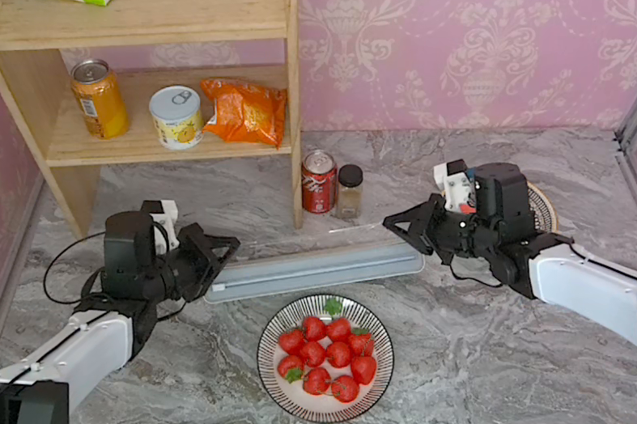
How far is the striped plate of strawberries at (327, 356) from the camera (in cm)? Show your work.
Physical span ≈ 20.6 cm
Edges: (258, 356), (396, 356)
Span in the image = 396 − 258 = 138 px
Focal length ≈ 600 px
Distance = focal length × physical span ÷ span in the image = 600 × 20.6 ÷ 138 = 89.6 cm
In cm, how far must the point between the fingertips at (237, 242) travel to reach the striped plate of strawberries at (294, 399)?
24.2
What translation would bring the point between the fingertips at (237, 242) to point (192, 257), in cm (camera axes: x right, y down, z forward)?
-4.9, 1.3, -9.2
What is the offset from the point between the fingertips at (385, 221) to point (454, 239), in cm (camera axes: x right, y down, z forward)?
7.9, 2.0, -10.3
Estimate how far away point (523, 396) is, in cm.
89.2
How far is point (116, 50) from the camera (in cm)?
110.9
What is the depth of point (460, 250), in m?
0.811
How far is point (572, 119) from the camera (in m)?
1.251
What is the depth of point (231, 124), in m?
0.898
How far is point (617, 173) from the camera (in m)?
1.182
